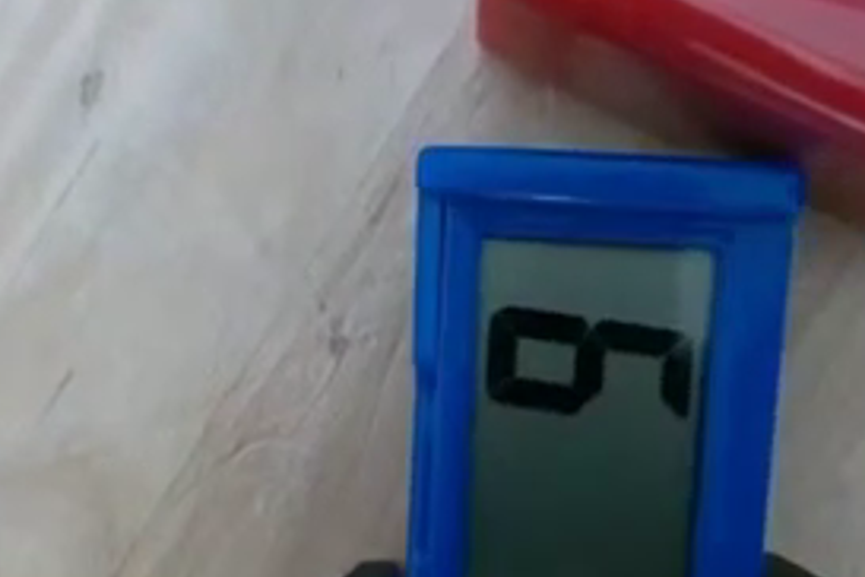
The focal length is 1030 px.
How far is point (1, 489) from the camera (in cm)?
12.7
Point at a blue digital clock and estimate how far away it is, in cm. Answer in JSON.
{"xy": [600, 261], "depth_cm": 9.3}
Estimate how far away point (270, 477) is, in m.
0.125
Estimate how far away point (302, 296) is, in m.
0.122
